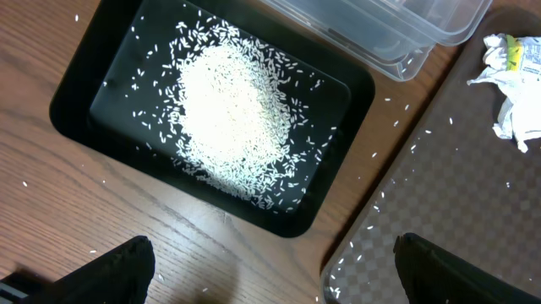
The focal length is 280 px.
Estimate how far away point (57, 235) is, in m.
0.293
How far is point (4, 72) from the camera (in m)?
0.282
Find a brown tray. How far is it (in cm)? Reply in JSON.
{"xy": [445, 198], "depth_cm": 32.0}
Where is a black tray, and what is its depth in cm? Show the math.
Pixel: (93, 119)
Endpoints: (84, 35), (344, 156)
Size in pixels = sqrt((344 - 84)**2 + (156 - 35)**2) = 287 px
Physical size ~ 28.0 cm
Distance from the camera = focal length * physical size / size in pixels = 280 * 28.0 / 287 = 27.3 cm
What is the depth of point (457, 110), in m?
0.317
